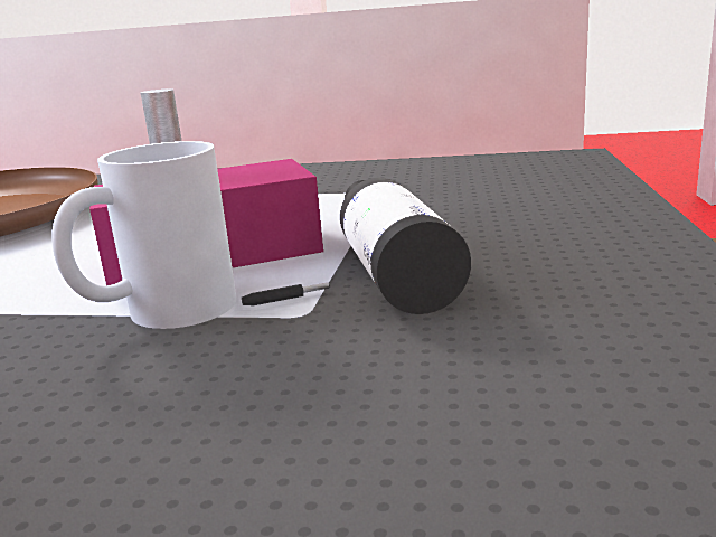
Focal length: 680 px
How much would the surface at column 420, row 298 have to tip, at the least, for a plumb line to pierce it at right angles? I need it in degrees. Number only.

90

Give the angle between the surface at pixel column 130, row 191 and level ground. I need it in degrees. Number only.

90

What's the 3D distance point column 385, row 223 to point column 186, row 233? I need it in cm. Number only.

11.4

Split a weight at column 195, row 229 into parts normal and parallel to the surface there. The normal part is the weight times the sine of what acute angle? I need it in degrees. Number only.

0

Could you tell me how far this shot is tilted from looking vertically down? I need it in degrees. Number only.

70

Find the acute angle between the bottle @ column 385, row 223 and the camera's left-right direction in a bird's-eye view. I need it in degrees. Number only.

78

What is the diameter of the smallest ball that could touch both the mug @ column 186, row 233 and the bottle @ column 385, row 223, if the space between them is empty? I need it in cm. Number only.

7.9

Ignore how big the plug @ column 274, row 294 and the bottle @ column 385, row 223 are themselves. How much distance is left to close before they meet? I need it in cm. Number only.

2.5

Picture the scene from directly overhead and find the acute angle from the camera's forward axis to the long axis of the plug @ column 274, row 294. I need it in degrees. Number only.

74

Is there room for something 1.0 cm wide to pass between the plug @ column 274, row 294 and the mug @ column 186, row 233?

No.

